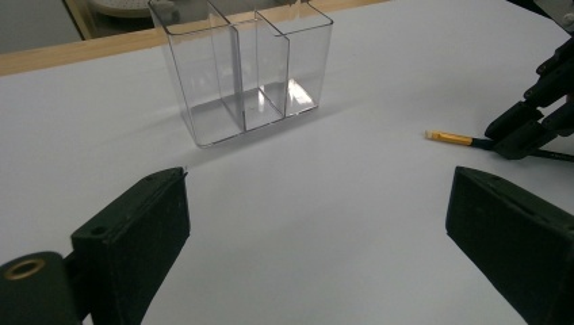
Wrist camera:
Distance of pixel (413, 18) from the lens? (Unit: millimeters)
455 millimeters

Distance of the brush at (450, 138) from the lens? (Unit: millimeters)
272 millimeters

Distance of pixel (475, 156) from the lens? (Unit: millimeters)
265 millimeters

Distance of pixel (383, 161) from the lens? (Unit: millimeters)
255 millimeters

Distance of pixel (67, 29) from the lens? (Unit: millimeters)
1100 millimeters

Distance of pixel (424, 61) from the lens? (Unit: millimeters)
369 millimeters

